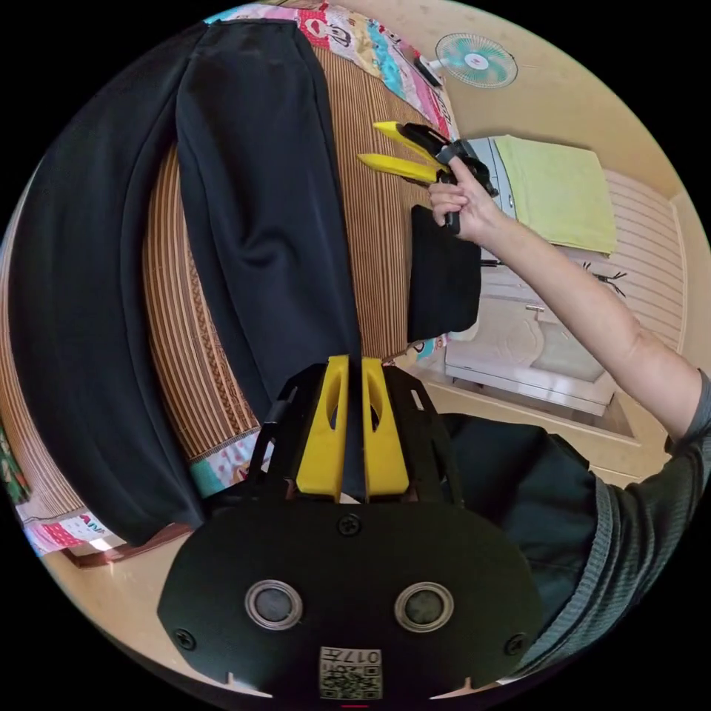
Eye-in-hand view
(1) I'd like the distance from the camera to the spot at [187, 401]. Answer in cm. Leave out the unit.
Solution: 20
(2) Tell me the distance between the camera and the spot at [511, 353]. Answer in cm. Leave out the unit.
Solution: 203
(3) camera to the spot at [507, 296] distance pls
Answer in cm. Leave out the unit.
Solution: 180
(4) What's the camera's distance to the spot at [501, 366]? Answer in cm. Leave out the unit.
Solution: 217
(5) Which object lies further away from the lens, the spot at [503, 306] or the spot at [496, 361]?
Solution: spot at [496, 361]
